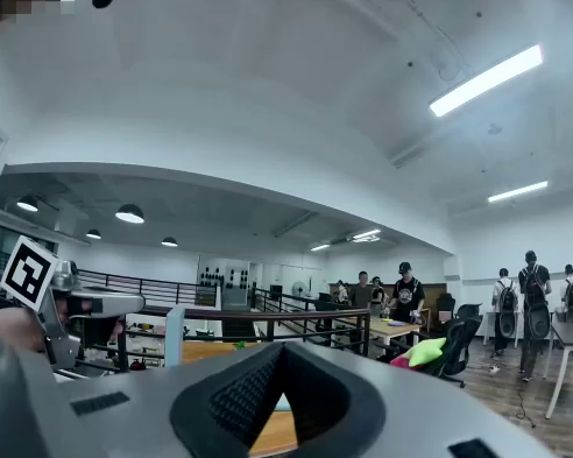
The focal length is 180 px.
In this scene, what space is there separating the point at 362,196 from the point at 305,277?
185.21 inches

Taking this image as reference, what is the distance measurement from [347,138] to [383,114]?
0.633m

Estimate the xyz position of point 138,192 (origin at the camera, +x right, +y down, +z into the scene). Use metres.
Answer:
(-4.012, -1.104, 3.983)

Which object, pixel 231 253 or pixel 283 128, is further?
pixel 231 253

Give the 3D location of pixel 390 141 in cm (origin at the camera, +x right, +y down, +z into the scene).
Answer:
(171.6, -150.1, 260.0)

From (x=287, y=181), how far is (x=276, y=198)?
21.3 cm

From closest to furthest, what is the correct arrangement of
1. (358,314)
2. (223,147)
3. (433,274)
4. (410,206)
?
(223,147)
(358,314)
(410,206)
(433,274)

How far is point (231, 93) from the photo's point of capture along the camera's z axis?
6.072 feet

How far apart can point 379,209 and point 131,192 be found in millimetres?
5834

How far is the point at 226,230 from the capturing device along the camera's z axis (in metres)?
6.314

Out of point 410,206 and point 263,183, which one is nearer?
point 263,183

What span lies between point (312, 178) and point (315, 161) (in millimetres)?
265

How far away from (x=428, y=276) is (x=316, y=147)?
4667 millimetres

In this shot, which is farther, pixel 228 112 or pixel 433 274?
pixel 433 274

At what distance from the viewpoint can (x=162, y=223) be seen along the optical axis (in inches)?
211.93

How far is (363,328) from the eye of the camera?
73.48 inches

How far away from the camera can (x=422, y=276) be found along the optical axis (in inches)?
164.15

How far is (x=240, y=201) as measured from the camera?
15.359ft

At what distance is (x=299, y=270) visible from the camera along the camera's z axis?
21.236ft

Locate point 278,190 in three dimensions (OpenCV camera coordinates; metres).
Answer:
(-0.075, -0.385, 1.755)

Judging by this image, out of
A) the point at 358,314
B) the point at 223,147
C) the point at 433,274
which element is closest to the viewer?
the point at 223,147

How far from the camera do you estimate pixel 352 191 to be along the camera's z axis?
7.280ft

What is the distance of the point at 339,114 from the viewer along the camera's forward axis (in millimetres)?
2336
